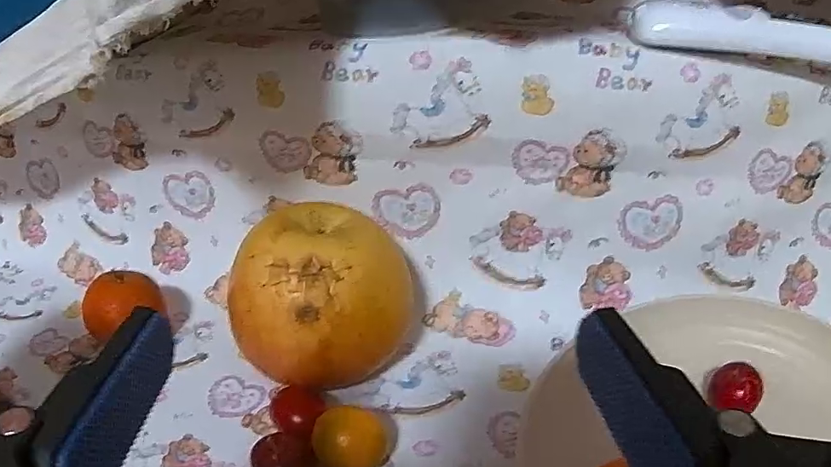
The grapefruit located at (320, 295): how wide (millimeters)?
85 millimeters.
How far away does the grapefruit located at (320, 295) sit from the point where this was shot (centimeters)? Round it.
21 centimeters.
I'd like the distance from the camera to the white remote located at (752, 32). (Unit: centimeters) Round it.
20 centimeters.
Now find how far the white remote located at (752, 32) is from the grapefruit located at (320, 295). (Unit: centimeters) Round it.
23 centimeters.
